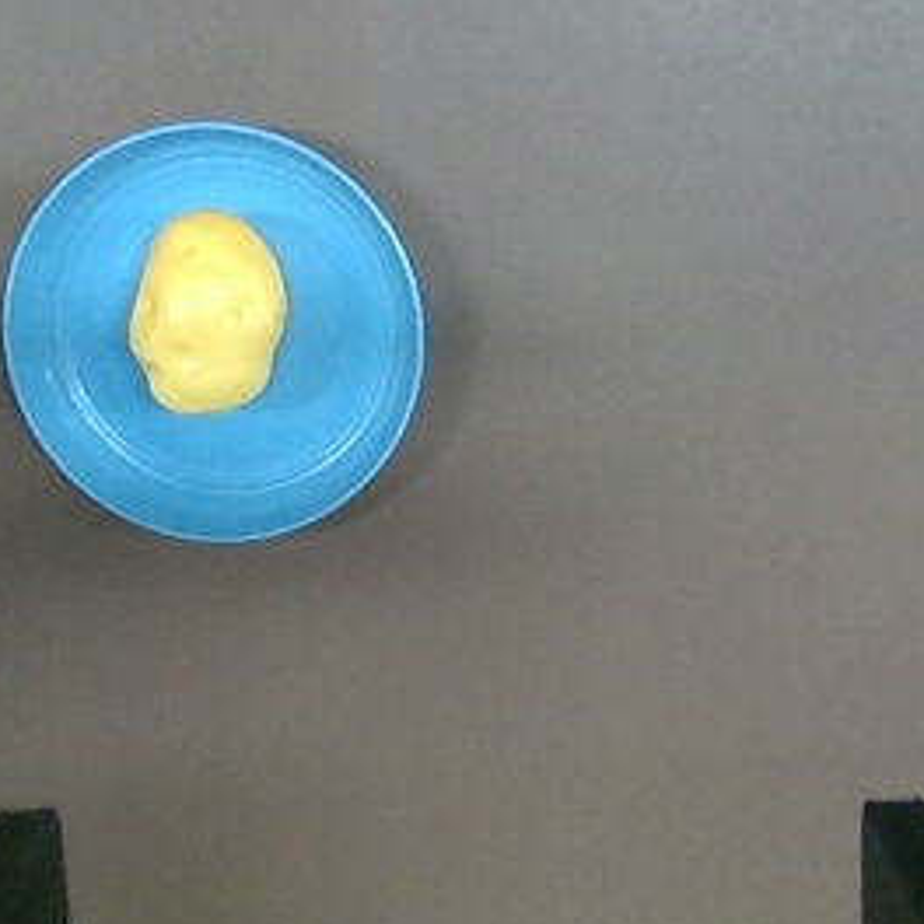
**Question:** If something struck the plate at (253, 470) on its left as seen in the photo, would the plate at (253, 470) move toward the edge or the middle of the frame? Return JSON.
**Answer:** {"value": "the middle"}

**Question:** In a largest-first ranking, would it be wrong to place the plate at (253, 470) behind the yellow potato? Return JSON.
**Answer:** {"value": "yes"}

